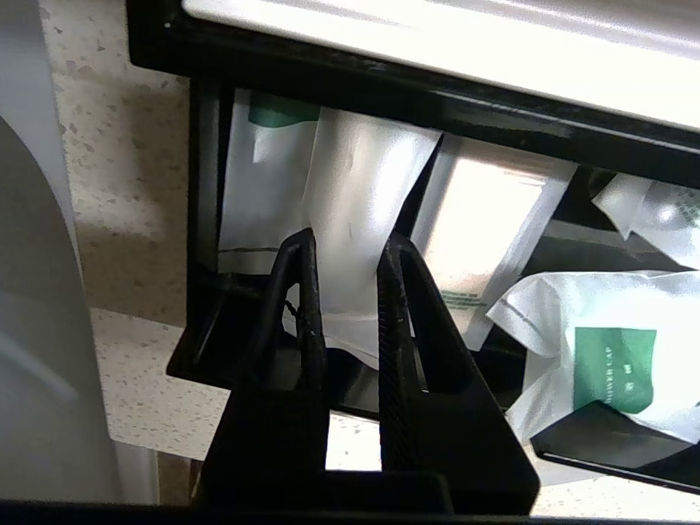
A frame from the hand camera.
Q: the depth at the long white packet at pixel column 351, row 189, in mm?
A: I'd say 124 mm.
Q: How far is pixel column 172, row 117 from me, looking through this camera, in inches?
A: Approximately 6.3 in.
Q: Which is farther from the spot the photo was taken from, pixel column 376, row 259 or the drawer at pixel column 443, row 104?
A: Pixel column 376, row 259 is deeper.
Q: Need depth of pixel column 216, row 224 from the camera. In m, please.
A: Roughly 0.144 m from the viewpoint.
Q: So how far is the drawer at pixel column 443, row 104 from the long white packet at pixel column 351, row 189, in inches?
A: I get 1.4 in.
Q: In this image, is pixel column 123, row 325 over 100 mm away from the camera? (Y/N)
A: Y
